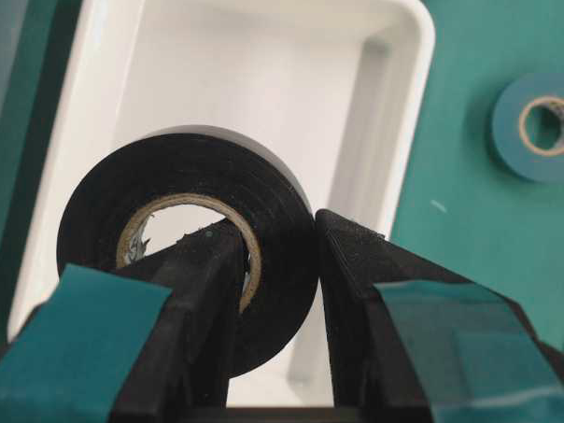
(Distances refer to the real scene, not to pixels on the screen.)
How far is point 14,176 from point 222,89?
0.16 meters

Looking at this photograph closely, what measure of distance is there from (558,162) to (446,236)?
8.4 cm

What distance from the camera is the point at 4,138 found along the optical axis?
0.41 meters

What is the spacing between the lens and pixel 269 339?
6.25 inches

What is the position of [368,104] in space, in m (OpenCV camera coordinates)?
(0.059, -0.073, 0.406)

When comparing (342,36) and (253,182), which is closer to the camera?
(253,182)

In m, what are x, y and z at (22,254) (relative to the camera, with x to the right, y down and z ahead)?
(-0.181, 0.030, 0.411)

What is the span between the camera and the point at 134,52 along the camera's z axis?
1.333 feet

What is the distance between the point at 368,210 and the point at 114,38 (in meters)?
0.20

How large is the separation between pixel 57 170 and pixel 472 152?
10.72 inches

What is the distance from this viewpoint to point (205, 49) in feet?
1.33

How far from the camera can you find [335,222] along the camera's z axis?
0.14 m

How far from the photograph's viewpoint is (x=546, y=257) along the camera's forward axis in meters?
0.40

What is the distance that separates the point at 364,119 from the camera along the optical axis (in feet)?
1.33

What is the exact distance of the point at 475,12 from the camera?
1.309ft

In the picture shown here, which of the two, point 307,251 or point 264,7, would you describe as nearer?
point 307,251

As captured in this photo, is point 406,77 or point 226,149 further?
point 406,77
